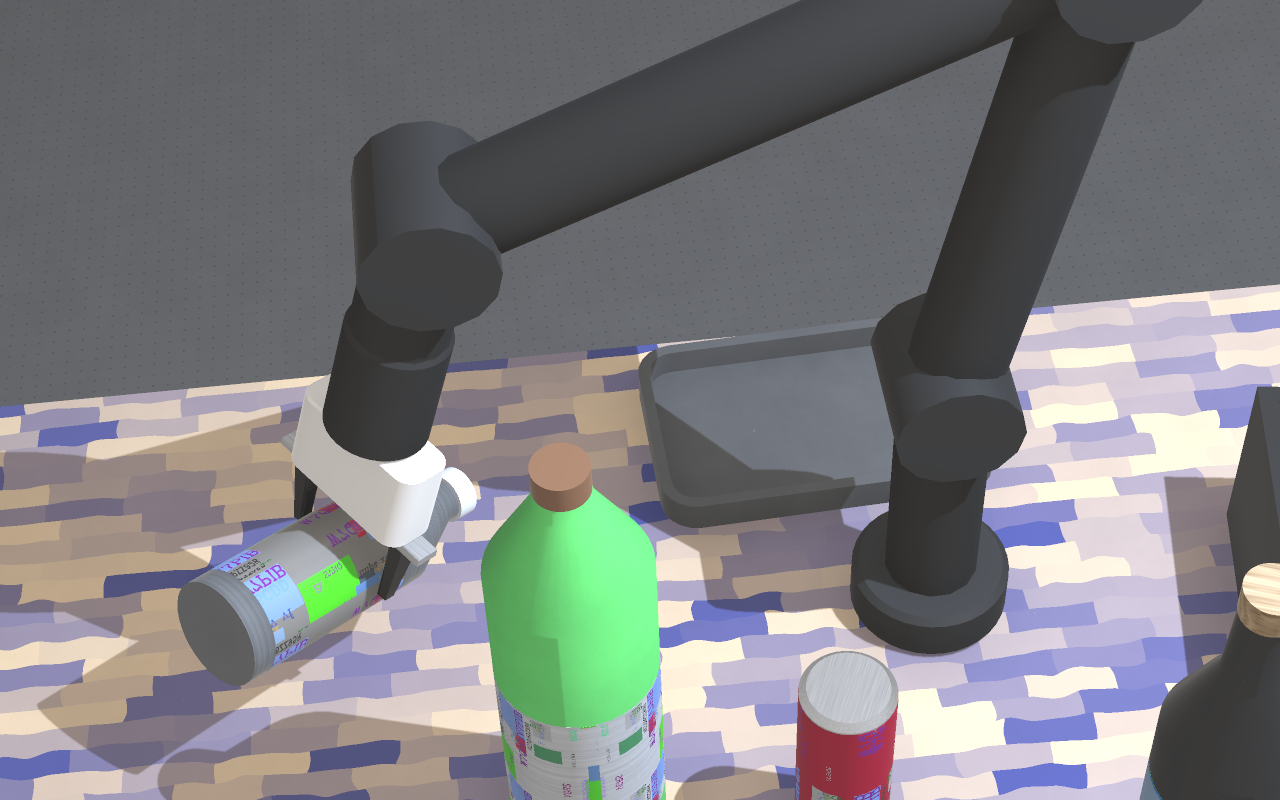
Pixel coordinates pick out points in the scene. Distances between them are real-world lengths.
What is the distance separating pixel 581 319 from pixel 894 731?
1.243 meters

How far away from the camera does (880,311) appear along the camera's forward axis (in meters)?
2.483

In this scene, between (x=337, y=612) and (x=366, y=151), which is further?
(x=337, y=612)

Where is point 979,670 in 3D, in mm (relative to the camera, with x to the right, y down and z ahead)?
(202, 161, 1440)

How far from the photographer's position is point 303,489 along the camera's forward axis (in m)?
1.374

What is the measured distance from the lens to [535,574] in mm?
1171

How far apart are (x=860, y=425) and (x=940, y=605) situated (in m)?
0.176

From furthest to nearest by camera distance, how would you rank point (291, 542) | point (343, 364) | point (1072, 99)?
point (291, 542) > point (343, 364) > point (1072, 99)

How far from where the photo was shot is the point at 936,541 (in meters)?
1.395

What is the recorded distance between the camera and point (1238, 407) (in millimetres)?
1571

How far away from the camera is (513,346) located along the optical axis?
246.6 cm

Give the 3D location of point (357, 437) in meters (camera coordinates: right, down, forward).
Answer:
(-0.150, 0.020, 1.279)

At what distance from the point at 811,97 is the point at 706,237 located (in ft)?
4.684

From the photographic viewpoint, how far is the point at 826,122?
8.778ft

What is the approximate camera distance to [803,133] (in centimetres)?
266.5

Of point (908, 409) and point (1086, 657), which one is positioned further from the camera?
point (1086, 657)

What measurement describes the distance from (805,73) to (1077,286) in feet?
4.660
